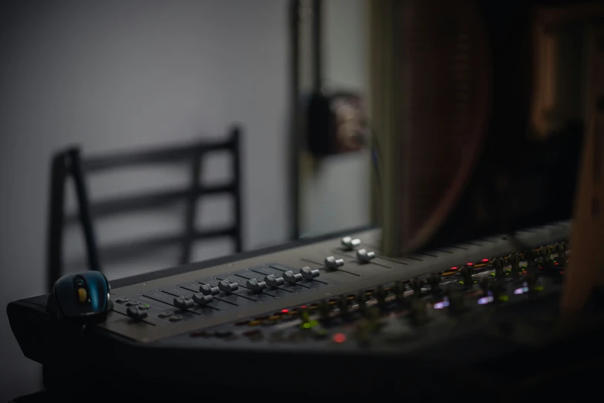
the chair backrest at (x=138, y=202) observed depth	2.24 m
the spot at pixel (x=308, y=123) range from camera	2.50 m
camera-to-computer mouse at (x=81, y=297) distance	1.42 m
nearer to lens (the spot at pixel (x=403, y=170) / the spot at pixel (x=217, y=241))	The spot at pixel (x=403, y=170)
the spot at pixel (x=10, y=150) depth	2.04 m
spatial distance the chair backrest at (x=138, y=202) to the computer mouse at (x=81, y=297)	0.83 m
